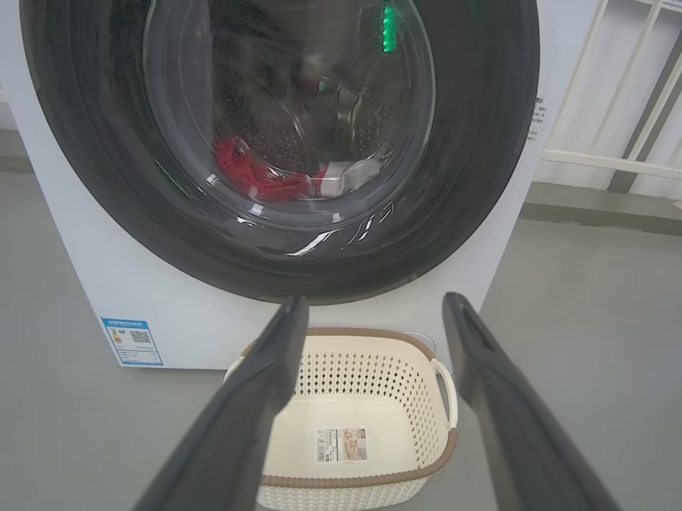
Q1. Could you estimate how far the red clothes at pixel [254, 173] is from the camera?
A1. The depth is 501 mm.

Q2. Could you estimate how far the white railing at pixel [667, 171] is from the camera?
A2. The depth is 1348 mm.

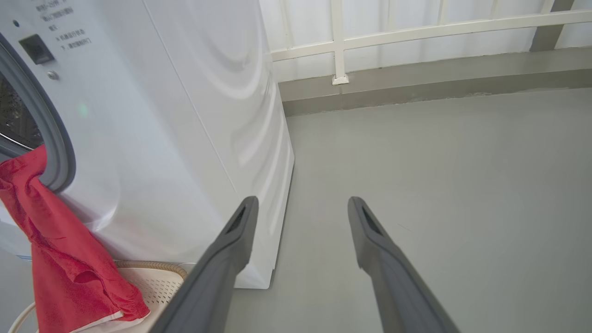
Q3. Could you estimate how far the spot at [488, 293] is from the camera?
A3. The depth is 398 mm.

Q4. Could you estimate how far the white railing at pixel [416, 32] is from the camera?
A4. The depth is 922 mm.

